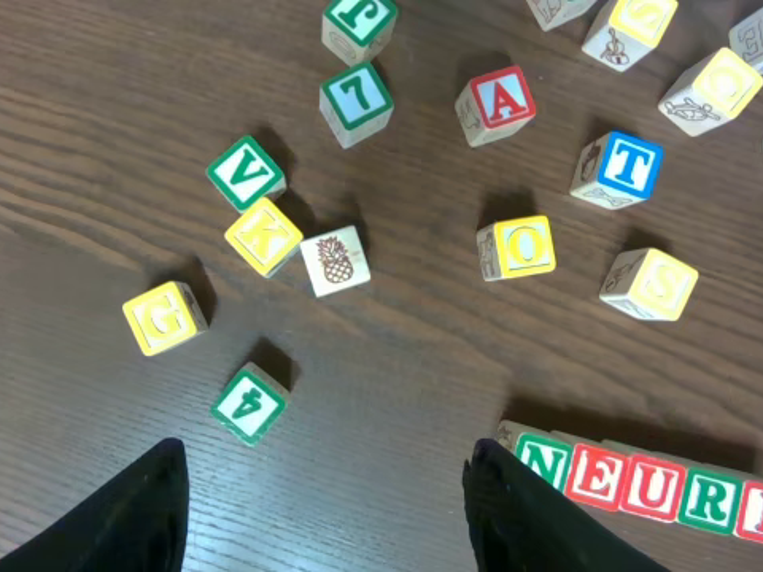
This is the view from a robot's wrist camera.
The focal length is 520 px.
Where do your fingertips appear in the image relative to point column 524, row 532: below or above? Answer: In the image, the fingertips are above point column 524, row 532.
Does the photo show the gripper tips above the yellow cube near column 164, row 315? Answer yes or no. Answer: No.
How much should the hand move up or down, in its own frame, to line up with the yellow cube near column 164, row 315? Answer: The gripper should go 5.7 centimeters down.
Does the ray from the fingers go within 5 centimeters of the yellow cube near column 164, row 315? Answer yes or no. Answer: No
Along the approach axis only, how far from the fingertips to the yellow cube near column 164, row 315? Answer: 16.0 centimeters or so.
